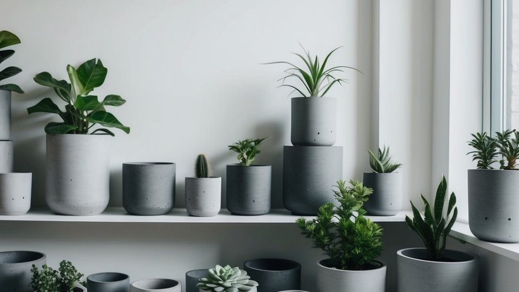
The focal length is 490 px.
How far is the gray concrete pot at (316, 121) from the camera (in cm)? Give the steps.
Endpoints: (313, 96), (313, 145)
True span ≈ 16.6 cm
Span in pixels = 145 - 96 = 49 px
Distance from the camera = focal length × true span / span in pixels = 490 × 16.6 / 49 = 166.0 cm
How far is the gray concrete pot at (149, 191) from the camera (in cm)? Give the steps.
Endpoints: (122, 187), (175, 187)
True span ≈ 18.1 cm
Span in pixels = 175 - 122 = 53 px
Distance from the camera = focal length × true span / span in pixels = 490 × 18.1 / 53 = 167.3 cm
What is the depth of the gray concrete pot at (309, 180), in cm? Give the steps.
Endpoints: (312, 146), (312, 215)
True span ≈ 23.5 cm
Span in pixels = 215 - 146 = 69 px
Distance from the camera = focal length × true span / span in pixels = 490 × 23.5 / 69 = 166.9 cm
